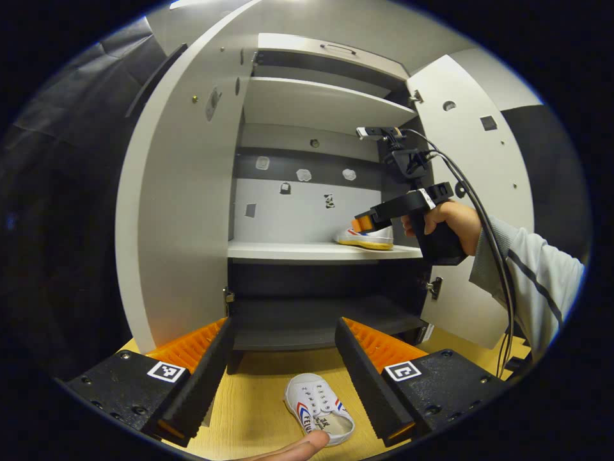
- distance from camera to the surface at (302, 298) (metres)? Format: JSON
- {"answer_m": 0.536}
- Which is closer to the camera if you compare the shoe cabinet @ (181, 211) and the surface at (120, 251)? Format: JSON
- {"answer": "surface at (120, 251)"}
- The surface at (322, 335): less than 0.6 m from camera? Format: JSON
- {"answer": true}
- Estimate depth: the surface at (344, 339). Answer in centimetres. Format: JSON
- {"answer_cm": 12.5}
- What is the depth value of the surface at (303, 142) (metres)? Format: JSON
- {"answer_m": 0.589}
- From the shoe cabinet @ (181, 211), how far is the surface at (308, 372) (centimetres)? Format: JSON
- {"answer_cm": 43.5}
